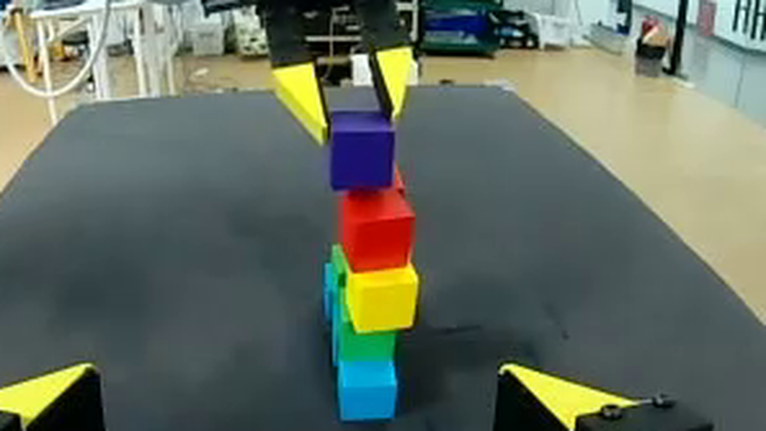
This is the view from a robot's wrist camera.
distance from the red cube at pixel [380, 220] to the purple cube at pixel [362, 135] is roughly 4.1 centimeters
The red cube at pixel [380, 220] is approximately 3.5 centimeters in width.
